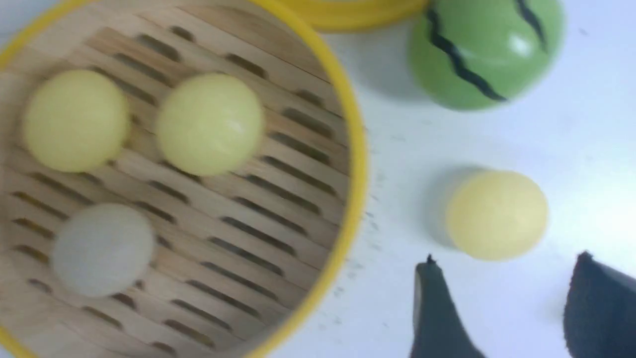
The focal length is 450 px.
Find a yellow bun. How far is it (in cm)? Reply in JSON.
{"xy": [76, 130], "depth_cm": 22.7}
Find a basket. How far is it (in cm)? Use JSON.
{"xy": [255, 225], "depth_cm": 26.3}
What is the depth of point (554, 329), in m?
0.278
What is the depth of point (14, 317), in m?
0.233
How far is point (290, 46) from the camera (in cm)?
25.7
